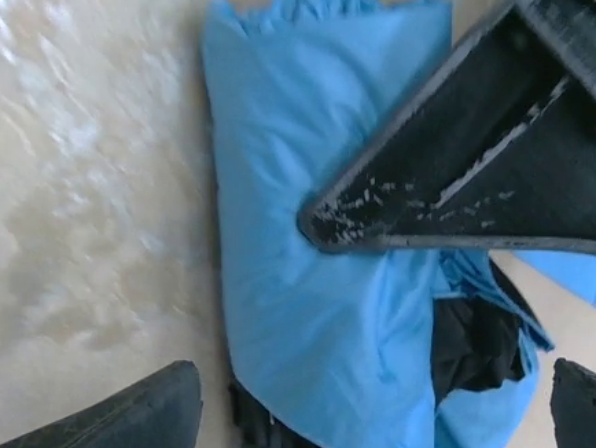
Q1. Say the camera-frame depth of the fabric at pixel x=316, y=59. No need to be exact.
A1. The distance from the camera to the fabric at pixel x=316, y=59 is 162 millimetres.

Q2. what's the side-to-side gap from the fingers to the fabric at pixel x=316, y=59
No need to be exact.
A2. The off-center distance of the fabric at pixel x=316, y=59 from the gripper centerline is 16 millimetres left.

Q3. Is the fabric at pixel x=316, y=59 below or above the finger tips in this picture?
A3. The fabric at pixel x=316, y=59 appears above the finger tips in the picture.

